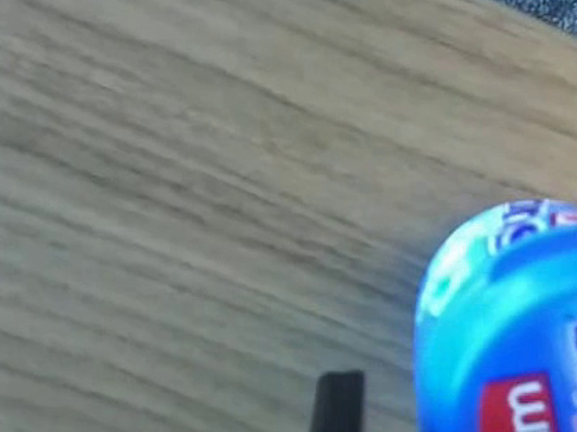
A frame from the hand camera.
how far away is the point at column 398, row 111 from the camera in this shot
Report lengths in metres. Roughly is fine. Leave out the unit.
0.25
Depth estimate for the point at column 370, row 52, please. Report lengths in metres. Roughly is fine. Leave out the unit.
0.25
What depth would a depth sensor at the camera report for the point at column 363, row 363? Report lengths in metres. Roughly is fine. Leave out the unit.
0.25
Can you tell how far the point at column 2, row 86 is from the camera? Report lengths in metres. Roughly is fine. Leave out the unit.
0.26
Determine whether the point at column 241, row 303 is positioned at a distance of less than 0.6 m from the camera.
yes
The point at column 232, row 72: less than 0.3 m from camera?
yes
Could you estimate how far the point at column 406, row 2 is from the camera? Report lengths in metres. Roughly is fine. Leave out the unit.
0.24
